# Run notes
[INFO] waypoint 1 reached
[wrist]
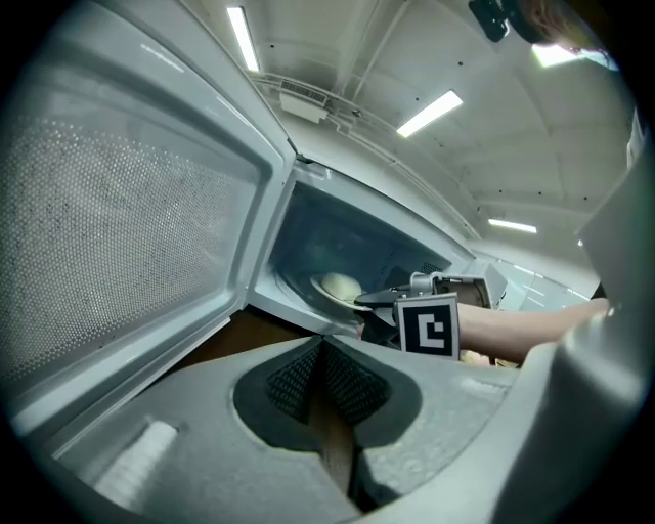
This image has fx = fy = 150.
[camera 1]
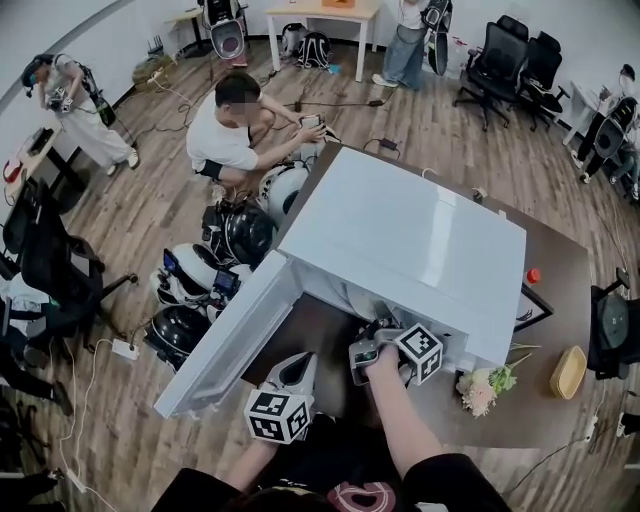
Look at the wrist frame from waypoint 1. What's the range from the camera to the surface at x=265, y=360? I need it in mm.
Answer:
72 mm.
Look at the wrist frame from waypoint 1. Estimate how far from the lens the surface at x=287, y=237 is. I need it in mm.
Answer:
417 mm.
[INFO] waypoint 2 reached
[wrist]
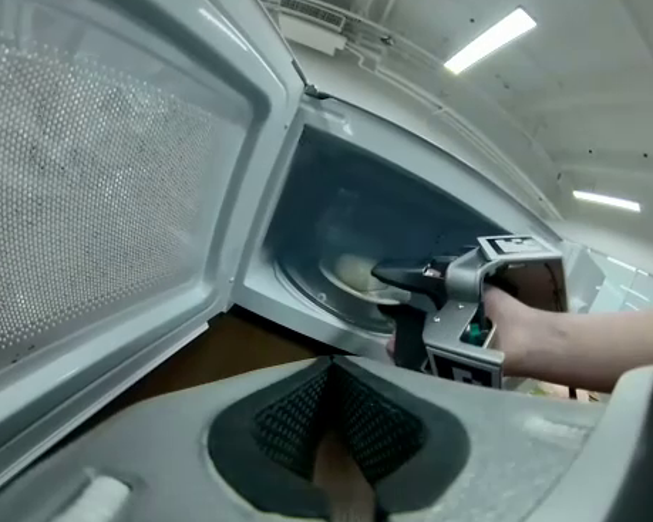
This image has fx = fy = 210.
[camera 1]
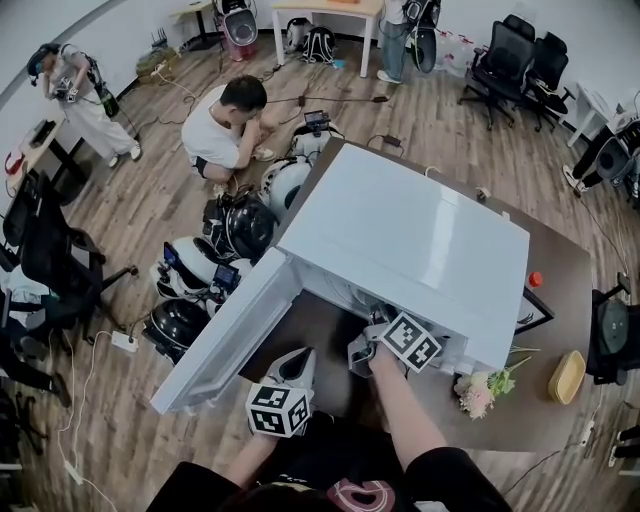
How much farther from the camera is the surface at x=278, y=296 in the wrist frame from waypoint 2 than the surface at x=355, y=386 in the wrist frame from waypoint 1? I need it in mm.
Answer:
170 mm.
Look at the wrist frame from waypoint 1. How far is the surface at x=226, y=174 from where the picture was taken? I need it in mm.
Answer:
104 mm.
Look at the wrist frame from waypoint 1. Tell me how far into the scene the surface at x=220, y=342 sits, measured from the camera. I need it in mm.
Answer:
168 mm.
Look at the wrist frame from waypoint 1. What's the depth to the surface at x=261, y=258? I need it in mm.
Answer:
213 mm.
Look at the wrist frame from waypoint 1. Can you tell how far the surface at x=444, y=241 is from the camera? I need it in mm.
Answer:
211 mm.
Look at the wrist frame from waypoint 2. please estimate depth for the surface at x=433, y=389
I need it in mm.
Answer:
72 mm.
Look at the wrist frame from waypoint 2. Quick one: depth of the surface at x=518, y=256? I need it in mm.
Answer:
137 mm.
